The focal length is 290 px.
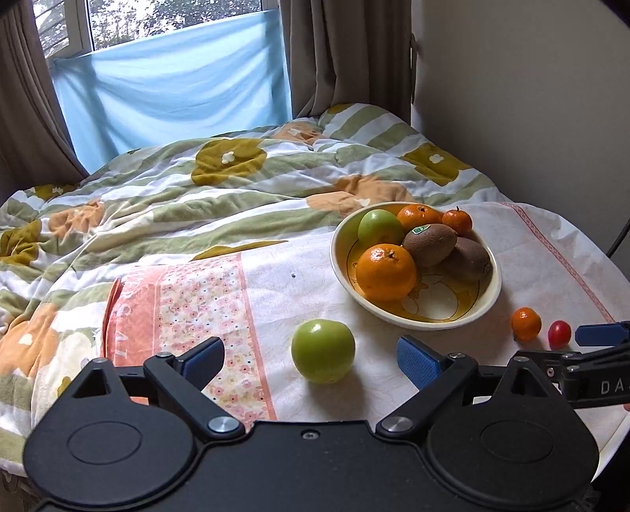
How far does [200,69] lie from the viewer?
3.539ft

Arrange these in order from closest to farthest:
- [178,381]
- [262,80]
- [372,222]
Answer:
[178,381] → [372,222] → [262,80]

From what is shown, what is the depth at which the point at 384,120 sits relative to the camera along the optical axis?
39.77 inches

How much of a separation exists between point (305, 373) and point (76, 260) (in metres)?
0.812

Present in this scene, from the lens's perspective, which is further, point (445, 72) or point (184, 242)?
point (445, 72)

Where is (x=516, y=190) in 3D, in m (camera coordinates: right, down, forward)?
(0.768, -0.311, 0.864)

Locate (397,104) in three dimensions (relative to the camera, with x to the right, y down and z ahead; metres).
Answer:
(0.442, -0.861, 1.273)

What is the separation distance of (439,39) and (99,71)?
1.577m

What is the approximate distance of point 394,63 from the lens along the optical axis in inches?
43.97

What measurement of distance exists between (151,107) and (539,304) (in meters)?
1.595

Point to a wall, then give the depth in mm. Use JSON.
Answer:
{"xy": [532, 99], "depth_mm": 634}

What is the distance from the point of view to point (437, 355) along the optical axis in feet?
0.344

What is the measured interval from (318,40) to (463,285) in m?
1.127

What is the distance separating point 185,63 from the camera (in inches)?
40.62

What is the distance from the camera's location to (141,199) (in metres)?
0.810

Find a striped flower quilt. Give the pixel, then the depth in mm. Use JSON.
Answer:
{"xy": [236, 185], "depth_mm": 819}

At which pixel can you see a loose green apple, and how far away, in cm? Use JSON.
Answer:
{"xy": [323, 351], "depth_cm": 22.5}

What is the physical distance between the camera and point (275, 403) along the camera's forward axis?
0.237 m

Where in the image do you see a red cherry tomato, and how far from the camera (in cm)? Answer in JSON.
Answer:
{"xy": [559, 333], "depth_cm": 23.2}

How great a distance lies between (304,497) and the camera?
0.137 ft

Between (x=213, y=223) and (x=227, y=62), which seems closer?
(x=213, y=223)
